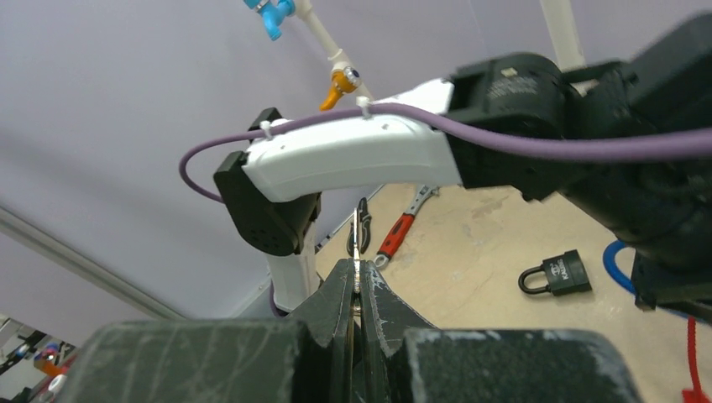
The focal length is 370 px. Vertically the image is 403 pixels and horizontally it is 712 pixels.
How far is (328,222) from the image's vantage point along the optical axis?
3.068 feet

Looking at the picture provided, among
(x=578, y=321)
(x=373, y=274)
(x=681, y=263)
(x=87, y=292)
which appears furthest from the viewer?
(x=87, y=292)

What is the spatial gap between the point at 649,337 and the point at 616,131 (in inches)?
13.49

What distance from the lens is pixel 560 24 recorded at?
0.702 metres

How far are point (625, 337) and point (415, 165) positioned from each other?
370 mm

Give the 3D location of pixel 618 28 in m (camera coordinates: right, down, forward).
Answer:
(0.484, -0.338, 0.681)

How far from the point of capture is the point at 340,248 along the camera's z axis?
829mm

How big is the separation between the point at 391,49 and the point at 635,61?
0.730 meters

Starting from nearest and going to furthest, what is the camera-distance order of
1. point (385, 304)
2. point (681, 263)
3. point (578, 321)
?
1. point (385, 304)
2. point (681, 263)
3. point (578, 321)

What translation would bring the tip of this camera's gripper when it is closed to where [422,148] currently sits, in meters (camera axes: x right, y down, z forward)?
(0.041, -0.064, 0.087)

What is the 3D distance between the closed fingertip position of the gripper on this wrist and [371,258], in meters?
0.609

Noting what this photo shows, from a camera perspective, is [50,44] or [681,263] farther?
[50,44]

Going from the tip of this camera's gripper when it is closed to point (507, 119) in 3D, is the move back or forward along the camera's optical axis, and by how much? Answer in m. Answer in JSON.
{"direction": "forward", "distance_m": 0.049}

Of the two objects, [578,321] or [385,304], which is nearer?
[385,304]

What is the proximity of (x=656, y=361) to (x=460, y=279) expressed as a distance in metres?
0.267

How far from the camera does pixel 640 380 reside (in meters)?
0.390

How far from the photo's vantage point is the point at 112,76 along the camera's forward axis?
0.632 m

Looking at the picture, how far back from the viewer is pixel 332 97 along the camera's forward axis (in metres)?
0.629

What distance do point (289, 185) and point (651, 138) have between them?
0.241 meters

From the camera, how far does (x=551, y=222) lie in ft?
1.891

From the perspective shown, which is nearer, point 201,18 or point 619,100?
point 619,100

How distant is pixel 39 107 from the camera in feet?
1.964

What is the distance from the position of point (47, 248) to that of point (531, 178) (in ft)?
2.684

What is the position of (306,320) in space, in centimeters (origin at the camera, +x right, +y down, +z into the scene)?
(-1.3, 2.5, 8.1)

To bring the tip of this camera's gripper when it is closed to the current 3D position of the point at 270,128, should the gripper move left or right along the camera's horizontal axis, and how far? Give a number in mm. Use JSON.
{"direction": "left", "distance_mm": 76}

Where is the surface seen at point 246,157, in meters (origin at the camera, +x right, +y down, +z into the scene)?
(-0.097, -0.041, 0.305)

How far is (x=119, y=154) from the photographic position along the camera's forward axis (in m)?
0.675
